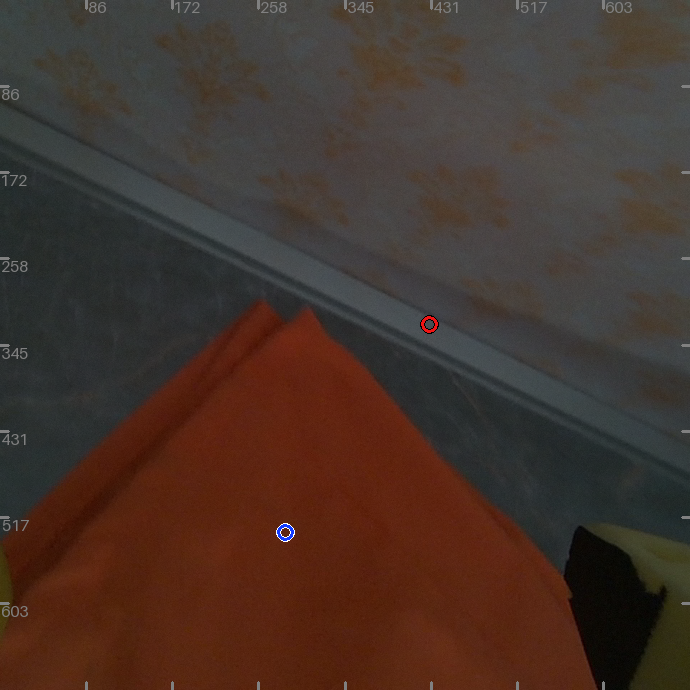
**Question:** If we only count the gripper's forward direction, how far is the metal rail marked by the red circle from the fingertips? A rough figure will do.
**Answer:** roughly 29 centimeters

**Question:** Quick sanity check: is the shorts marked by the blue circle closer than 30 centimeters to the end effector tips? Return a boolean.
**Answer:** true

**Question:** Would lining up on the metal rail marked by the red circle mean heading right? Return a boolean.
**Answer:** true

